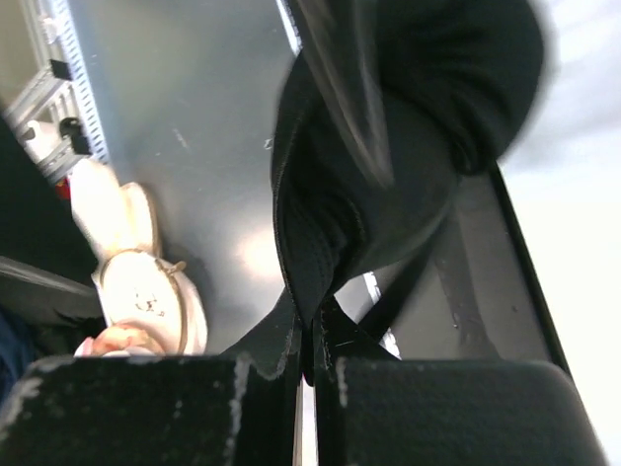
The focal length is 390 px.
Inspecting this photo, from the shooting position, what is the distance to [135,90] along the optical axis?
1.693ft

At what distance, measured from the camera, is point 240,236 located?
1.451ft

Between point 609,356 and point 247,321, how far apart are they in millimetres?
341

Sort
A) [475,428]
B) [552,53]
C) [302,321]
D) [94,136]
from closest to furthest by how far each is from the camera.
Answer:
[475,428]
[302,321]
[552,53]
[94,136]

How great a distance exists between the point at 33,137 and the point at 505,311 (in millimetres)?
729

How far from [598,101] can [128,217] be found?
0.496 metres

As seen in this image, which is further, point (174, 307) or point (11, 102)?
point (11, 102)

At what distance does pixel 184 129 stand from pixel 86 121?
0.210 meters

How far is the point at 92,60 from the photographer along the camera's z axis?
56.3 cm

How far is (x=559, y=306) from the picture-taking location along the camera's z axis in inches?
11.33

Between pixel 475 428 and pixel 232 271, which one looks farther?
pixel 232 271

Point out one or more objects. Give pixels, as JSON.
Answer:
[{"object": "black bra", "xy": [387, 145]}]

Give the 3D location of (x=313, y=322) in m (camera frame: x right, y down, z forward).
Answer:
(0.001, 0.022, 0.095)

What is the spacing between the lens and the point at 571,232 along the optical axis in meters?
0.278

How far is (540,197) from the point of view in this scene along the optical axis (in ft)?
0.937

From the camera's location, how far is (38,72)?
1.907 feet

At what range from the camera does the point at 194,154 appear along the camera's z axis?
0.468 metres

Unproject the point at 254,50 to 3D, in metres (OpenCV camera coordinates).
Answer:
(-0.060, -0.193, 0.405)
